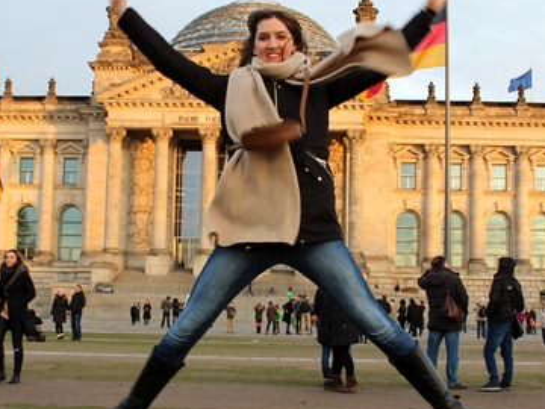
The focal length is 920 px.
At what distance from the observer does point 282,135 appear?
418 cm

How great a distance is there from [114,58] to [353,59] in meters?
62.3

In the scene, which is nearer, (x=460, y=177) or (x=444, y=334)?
(x=444, y=334)

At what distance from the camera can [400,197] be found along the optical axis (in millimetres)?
66891

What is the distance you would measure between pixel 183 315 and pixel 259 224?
603mm

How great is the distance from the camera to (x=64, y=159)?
219 ft

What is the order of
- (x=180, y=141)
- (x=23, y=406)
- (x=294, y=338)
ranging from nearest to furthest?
(x=23, y=406), (x=294, y=338), (x=180, y=141)

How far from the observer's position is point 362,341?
26.8m

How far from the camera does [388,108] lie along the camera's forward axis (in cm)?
6622

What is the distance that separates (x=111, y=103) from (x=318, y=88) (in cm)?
5924

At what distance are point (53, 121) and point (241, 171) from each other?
211ft

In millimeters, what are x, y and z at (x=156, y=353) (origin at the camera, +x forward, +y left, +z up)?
(4514, 571, -735)

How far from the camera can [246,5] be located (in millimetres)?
79808

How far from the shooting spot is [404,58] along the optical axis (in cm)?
441

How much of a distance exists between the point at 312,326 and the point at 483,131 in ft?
92.7

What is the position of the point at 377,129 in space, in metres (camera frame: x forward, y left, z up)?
(66.04, -7.49, 5.33)

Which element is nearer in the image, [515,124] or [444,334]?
[444,334]

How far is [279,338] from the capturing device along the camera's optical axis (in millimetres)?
33806

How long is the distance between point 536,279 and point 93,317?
3138 centimetres

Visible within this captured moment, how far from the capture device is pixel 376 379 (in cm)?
1572

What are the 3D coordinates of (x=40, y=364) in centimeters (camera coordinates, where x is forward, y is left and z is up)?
(1736, 442, -304)

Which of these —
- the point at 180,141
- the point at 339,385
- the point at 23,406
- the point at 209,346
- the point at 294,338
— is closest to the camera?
the point at 23,406

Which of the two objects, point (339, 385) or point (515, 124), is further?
point (515, 124)
